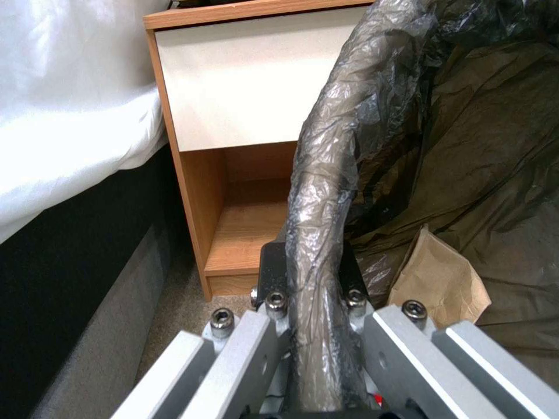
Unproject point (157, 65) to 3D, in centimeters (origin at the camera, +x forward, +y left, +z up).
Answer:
(43.2, 18.5, 16.8)

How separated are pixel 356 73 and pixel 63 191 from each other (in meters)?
0.303

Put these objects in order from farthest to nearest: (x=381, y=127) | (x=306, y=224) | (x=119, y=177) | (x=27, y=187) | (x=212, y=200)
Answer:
1. (x=212, y=200)
2. (x=119, y=177)
3. (x=27, y=187)
4. (x=381, y=127)
5. (x=306, y=224)

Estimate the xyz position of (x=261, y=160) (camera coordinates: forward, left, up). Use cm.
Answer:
(81.8, 4.7, 11.1)

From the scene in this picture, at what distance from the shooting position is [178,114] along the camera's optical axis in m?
0.461

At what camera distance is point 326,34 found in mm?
409

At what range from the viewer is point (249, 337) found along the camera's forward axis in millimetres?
84

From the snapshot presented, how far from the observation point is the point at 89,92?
13.94 inches

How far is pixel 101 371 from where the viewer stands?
1.295 feet

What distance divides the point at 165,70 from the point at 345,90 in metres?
0.394

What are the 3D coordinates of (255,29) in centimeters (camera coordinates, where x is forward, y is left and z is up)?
(41.0, 3.2, 19.8)

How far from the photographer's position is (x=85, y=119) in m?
0.336

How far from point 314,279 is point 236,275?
523mm

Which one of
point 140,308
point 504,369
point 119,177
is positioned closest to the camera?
point 504,369

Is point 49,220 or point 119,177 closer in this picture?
point 49,220

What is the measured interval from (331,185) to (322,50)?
35.5 centimetres

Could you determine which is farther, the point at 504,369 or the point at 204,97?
the point at 204,97

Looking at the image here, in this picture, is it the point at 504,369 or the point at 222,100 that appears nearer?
the point at 504,369

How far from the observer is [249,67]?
429mm

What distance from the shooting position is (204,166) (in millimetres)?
620

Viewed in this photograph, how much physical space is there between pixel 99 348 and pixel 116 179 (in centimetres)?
17.9

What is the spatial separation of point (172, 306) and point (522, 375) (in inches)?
24.80

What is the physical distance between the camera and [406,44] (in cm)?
12.8
